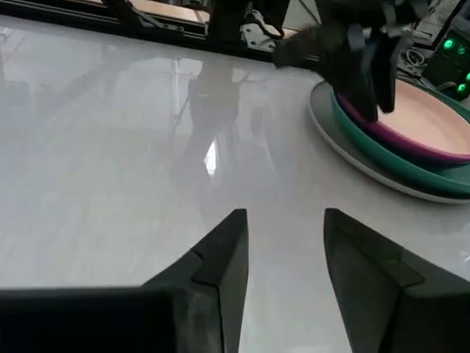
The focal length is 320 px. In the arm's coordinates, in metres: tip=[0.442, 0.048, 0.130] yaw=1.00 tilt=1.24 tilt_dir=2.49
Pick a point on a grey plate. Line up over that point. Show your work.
Grey plate: pixel (368, 163)
Going straight down, the gripper lands: below the picture
Gap right in the picture ≈ 0.146 m
Gap up in the picture ≈ 0.211 m
Picture right, in the arm's axes = (cos(yaw), sin(yaw)) = (cos(1.00), sin(1.00)) = (0.540, 0.841)
Picture up, in the arm's axes = (-sin(yaw), cos(yaw)) = (-0.841, 0.540)
Move = gap right · picture right + gap up · picture up = 0.146 · (0.540, 0.841) + 0.211 · (-0.841, 0.540) = (-0.099, 0.237) m
Target = tip + move = (0.442, 0.048) + (-0.099, 0.237) = (0.343, 0.285) m
Distance to move = √((-0.099)² + 0.237²) = 0.257 m
Lined up already (within 0.02 m)? 0.257 ≥ 0.02, so no
